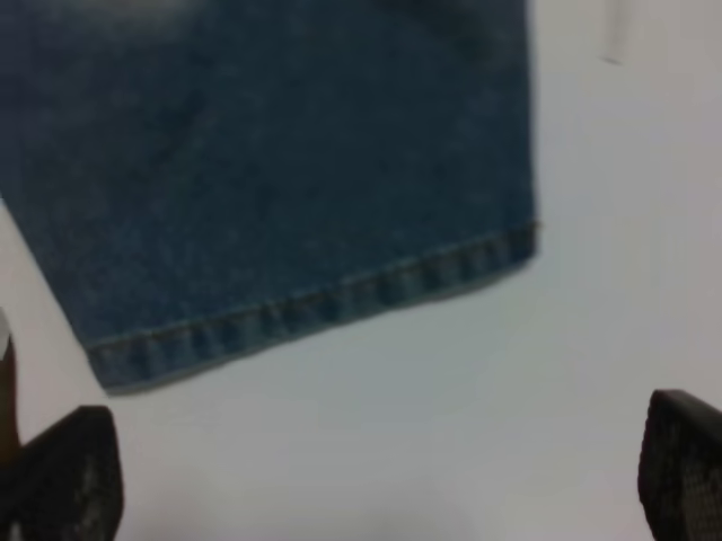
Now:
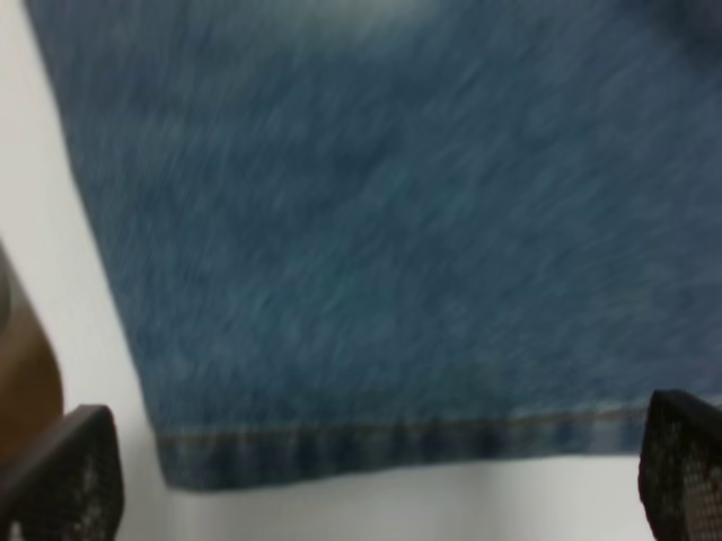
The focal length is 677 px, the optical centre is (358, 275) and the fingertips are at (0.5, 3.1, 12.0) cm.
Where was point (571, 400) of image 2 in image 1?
[381, 263]
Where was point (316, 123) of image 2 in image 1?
[145, 93]
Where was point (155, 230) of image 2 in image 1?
[50, 193]
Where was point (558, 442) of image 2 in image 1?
[382, 297]
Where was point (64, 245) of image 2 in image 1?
out of view
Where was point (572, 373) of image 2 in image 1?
[375, 243]
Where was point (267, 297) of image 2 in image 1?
[142, 231]
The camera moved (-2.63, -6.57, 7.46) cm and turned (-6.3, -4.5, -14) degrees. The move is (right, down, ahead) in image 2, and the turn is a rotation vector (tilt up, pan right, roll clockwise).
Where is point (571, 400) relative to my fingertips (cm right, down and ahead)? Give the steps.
Match in image 1: (381, 263)
Lens distortion: small
With the camera's turn undone = (381, 263) rotated by (6.3, 4.5, 14) degrees = (446, 201)
Shift in y = 201 - 400 = -199 px
Pixels from centre = 201 - 275 = -74 px
Depth = (focal length · move down - pixels from centre · move ahead) / shift = (677 · (-6.57) - (-74) · 7.46) / (-199) = (-4447.89 - (-552.04)) / (-199) = -3895.85 / (-199) = 19.6 cm
Right of the camera = (x - centre x) · depth / focal length = (571 - 358) · 19.6 / 677 = 6.2 cm
Down from the camera = (y - centre y) · depth / focal length = (400 - 275) · 19.6 / 677 = 3.6 cm
From the fingertips = (right, down, depth) - fingertips = (6.2, 3.6, 19.6) - (0.5, 3.1, 12.0) = (5.7, 0.5, 7.6) cm
Between the fingers? no
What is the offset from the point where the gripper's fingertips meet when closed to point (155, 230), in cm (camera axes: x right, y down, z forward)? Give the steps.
Match in image 1: (50, 193)
Lens distortion: small
With the camera's turn undone = (50, 193) rotated by (6.3, 4.5, 14) degrees = (142, 55)
Shift in y = 55 - 230 = -175 px
Pixels from centre = 55 - 275 = -220 px
Depth = (focal length · move down - pixels from centre · move ahead) / shift = (677 · (-6.57) - (-220) · 7.46) / (-175) = (-4447.89 - (-1641.2)) / (-175) = -2806.69 / (-175) = 16.0 cm
Right of the camera = (x - centre x) · depth / focal length = (155 - 358) · 16.0 / 677 = -4.8 cm
Down from the camera = (y - centre y) · depth / focal length = (230 - 275) · 16.0 / 677 = -1.1 cm
From the fingertips = (right, down, depth) - fingertips = (-4.8, -1.1, 16.0) - (0.5, 3.1, 12.0) = (-5.3, -4.2, 4.0) cm
Between the fingers? no
